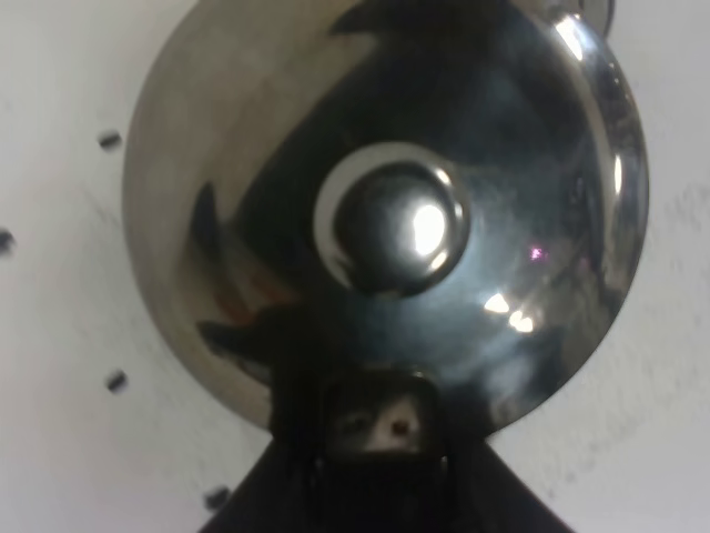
The photo places the spot at (662, 381) at a depth of 28.6 cm.
The photo places the spot at (73, 218) at a depth of 31.4 cm.
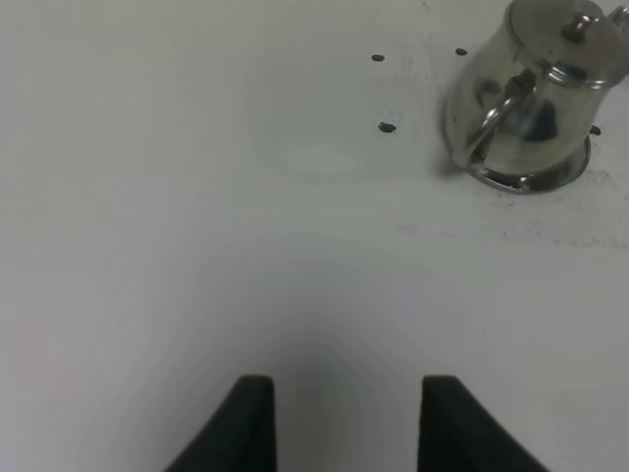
The photo places the spot at (277, 76) at a depth of 45.5 cm.
The photo places the spot at (556, 95) at a depth of 36.1 cm.
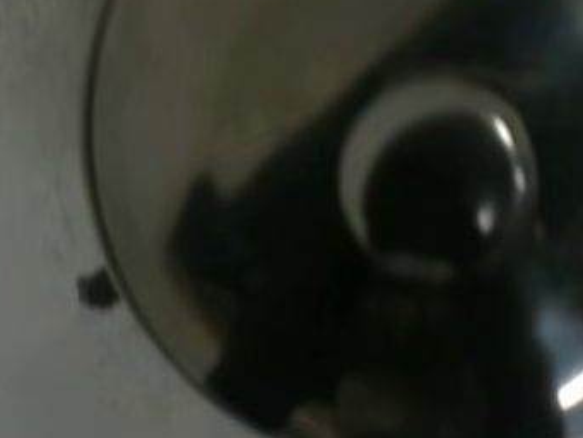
The photo places the spot at (88, 406) at a depth of 23.9 cm.
The photo places the spot at (236, 430) at a depth of 23.5 cm.
